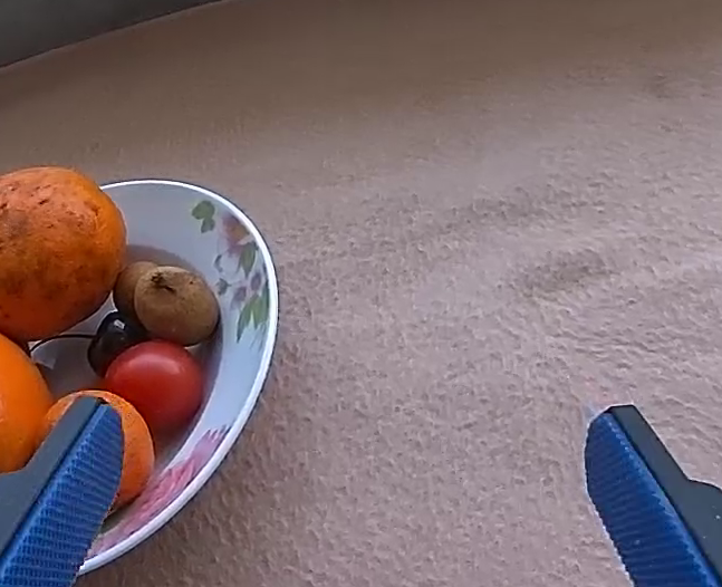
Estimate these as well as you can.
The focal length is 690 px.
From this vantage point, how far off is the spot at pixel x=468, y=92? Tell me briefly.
I'd say 31.3 centimeters.
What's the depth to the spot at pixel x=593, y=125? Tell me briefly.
Maybe 28.2 centimeters.
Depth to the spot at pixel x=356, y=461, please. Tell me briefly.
Depth: 21.0 centimeters.
